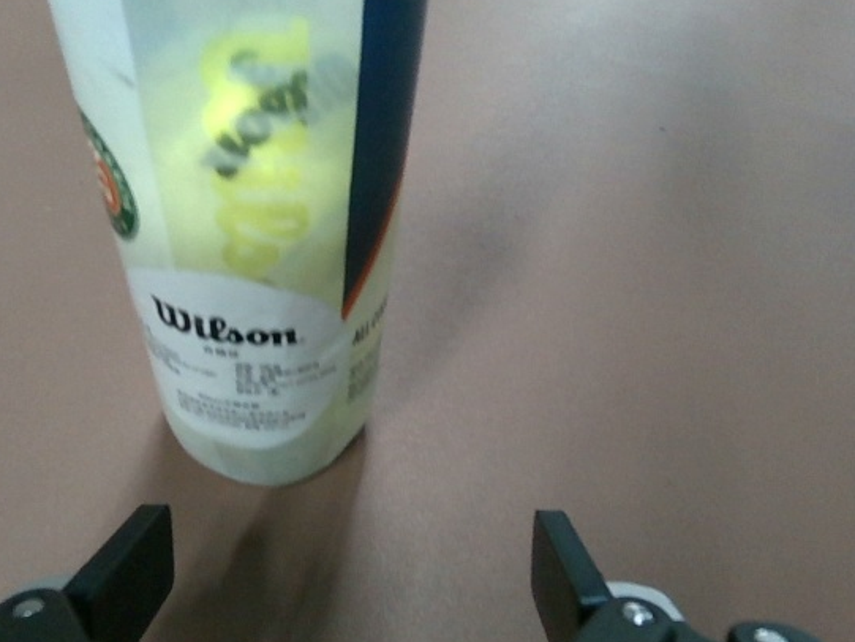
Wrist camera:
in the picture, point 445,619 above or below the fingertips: below
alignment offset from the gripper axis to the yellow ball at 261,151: 0.014 m to the left, 0.097 m up
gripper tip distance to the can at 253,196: 0.098 m
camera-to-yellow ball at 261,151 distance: 0.113 m
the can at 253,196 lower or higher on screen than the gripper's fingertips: higher
